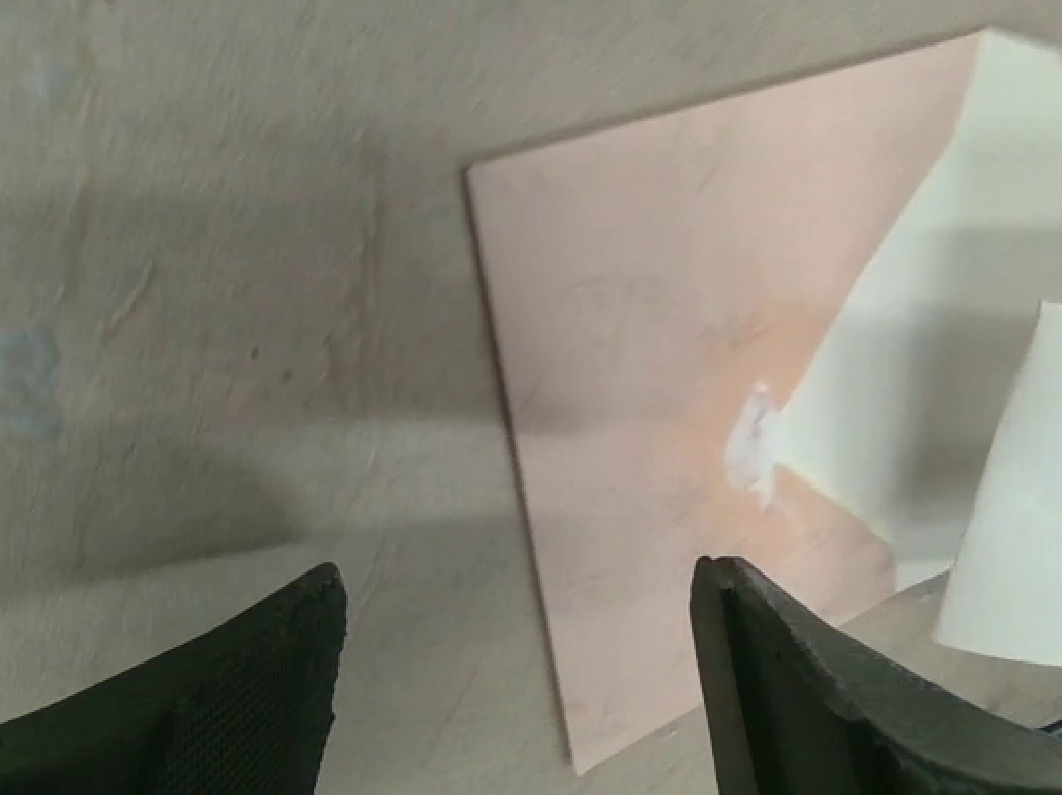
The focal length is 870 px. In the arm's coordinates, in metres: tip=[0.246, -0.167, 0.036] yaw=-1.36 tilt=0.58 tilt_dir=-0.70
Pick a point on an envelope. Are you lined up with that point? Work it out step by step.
Envelope: pixel (777, 257)
Going straight down, the gripper lands at: (469, 489)
Error right in the image ≈ 0.069 m
Error up in the image ≈ 0.039 m
Image right, in the arm's axes = (cos(yaw), sin(yaw)) = (cos(-1.36), sin(-1.36)) = (0.209, -0.978)
Image up, in the arm's axes = (-sin(yaw), cos(yaw)) = (0.978, 0.209)
Move = error right · image right + error up · image up = 0.069 · (0.209, -0.978) + 0.039 · (0.978, 0.209) = (0.053, -0.059) m
Target = tip + move = (0.246, -0.167) + (0.053, -0.059) = (0.299, -0.226) m
Distance to move = √(0.053² + (-0.059)²) = 0.079 m
Lined up (within 0.02 m)? 0.079 ≥ 0.02, so no
